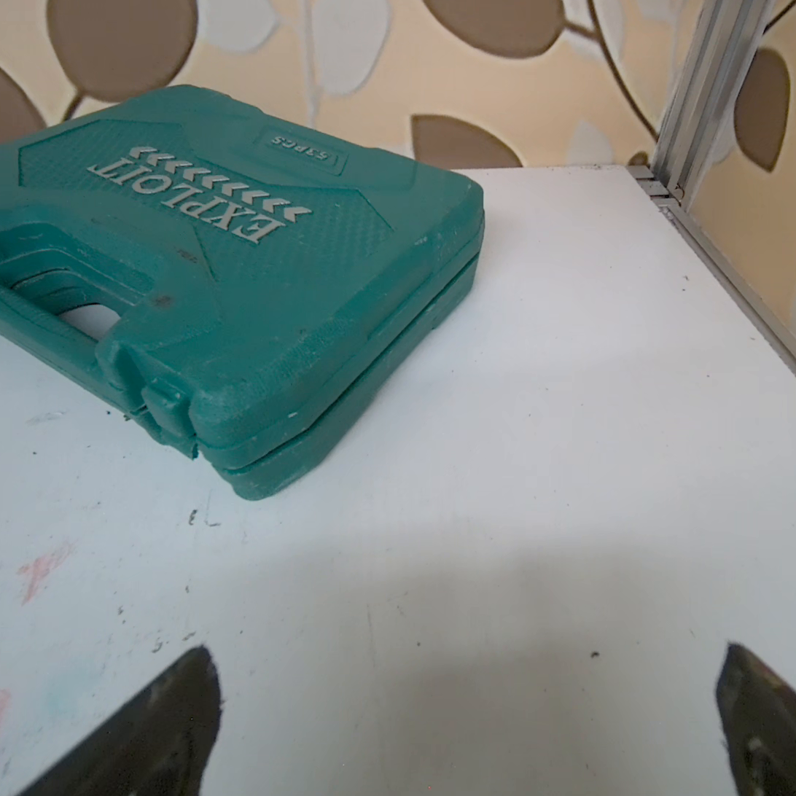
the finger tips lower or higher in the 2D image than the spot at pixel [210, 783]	Higher.
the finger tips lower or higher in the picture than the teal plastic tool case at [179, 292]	Lower.
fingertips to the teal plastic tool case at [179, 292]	Left: 11.1 cm, up: 4.0 cm and forward: 12.5 cm.
